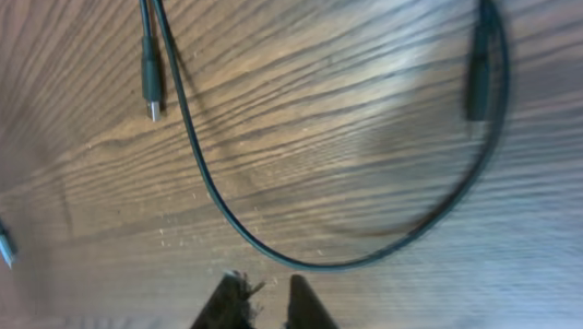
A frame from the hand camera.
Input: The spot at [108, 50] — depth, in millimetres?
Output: 224 millimetres
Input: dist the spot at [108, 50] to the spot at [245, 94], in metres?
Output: 0.107 metres
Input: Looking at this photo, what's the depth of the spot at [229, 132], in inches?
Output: 8.0 inches
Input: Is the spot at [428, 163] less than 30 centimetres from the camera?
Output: yes
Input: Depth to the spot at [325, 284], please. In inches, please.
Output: 8.3 inches
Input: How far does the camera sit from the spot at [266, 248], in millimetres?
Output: 220 millimetres
